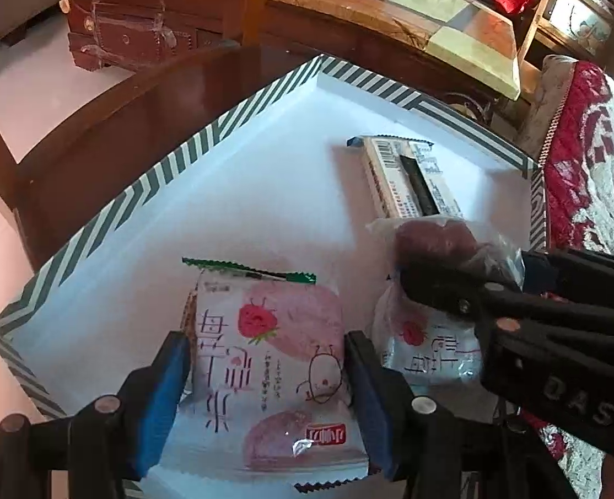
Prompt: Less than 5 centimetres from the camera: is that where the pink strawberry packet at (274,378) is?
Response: nope

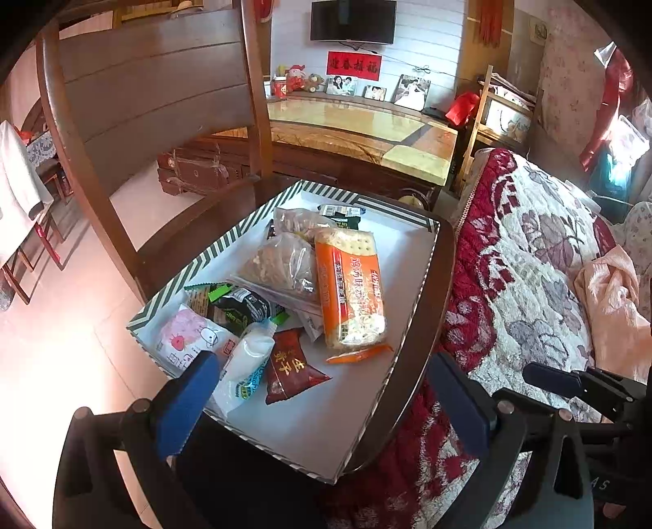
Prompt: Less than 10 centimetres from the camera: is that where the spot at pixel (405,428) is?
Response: nope

